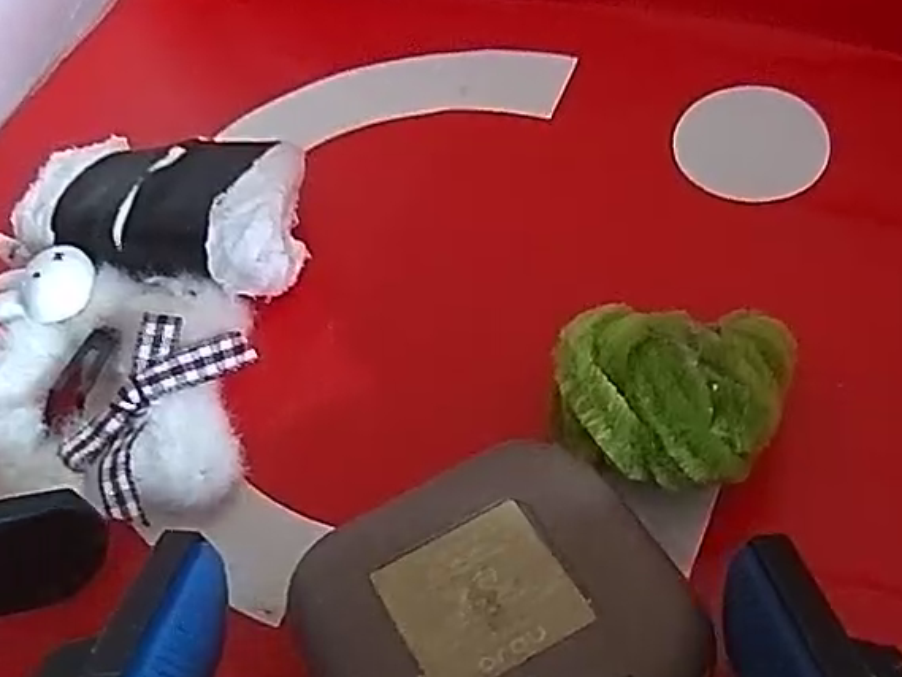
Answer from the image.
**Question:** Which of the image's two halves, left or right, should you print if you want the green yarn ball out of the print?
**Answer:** Left.

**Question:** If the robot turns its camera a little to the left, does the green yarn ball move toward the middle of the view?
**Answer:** No.

